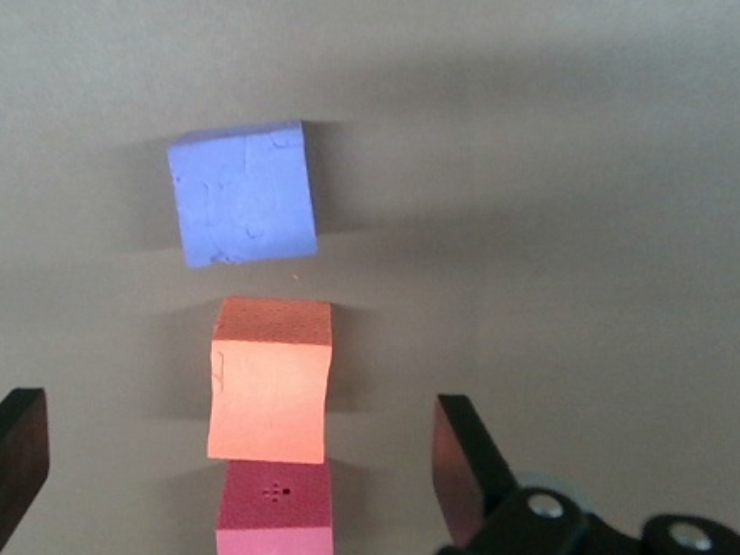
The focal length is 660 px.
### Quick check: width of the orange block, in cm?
Around 5.7 cm

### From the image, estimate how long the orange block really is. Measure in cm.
Around 8.2 cm

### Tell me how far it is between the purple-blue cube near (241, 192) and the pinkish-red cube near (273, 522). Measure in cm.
Around 17.6 cm

